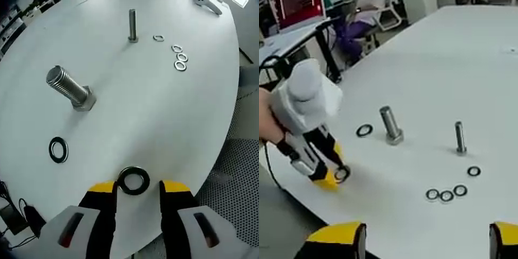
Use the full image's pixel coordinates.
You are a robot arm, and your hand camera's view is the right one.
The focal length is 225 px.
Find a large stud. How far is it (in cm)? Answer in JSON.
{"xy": [391, 124], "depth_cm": 37.0}
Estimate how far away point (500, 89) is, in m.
0.443
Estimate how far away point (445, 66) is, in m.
0.570
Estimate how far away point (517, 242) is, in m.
0.085
